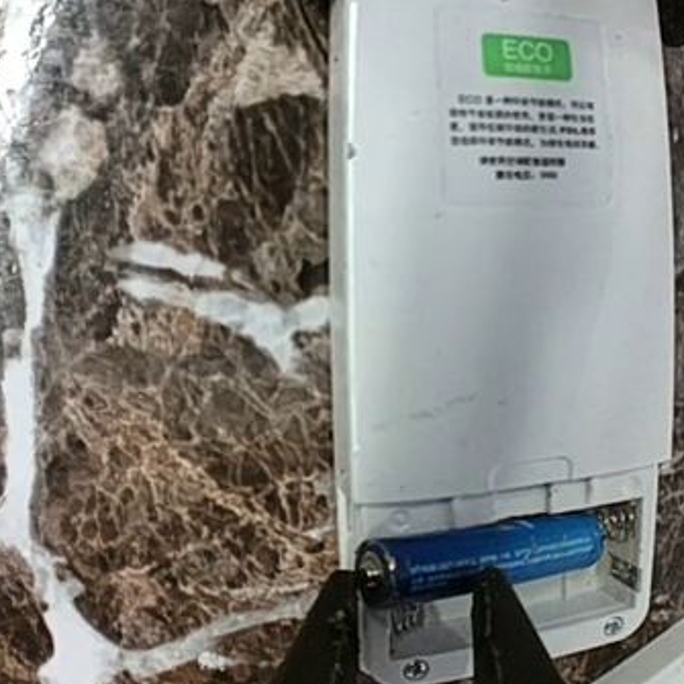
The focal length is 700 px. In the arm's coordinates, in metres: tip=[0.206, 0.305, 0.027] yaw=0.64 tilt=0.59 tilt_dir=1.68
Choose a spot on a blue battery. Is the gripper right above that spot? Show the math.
Blue battery: at (429, 566)
Going straight down, the gripper lands at: (416, 597)
Gap right in the image ≈ 0.000 m
Gap up in the image ≈ 0.008 m
Image right, in the arm's axes = (cos(yaw), sin(yaw)) = (cos(0.64), sin(0.64)) = (0.802, 0.597)
Image up, in the arm's axes = (-sin(yaw), cos(yaw)) = (-0.597, 0.802)
Move = gap right × image right + gap up × image up = 0.000 × (0.802, 0.597) + 0.008 × (-0.597, 0.802) = (-0.005, 0.006) m
New position = tip + move = (0.206, 0.305) + (-0.005, 0.006) = (0.201, 0.311) m
Distance to move = √((-0.005)² + 0.006²) = 0.008 m
Lined up (within 0.02 m)? 0.008 < 0.02, so yes
